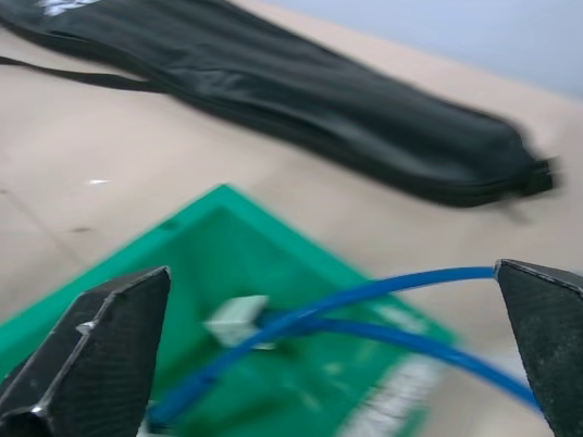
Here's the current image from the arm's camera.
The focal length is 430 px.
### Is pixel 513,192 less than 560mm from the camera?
yep

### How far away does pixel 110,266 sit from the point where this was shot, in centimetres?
17.0cm

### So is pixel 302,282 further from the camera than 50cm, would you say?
nope

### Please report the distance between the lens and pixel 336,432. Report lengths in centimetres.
17.9cm

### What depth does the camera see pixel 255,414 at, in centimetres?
18.7cm

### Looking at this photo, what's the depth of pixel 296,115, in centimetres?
34.8cm

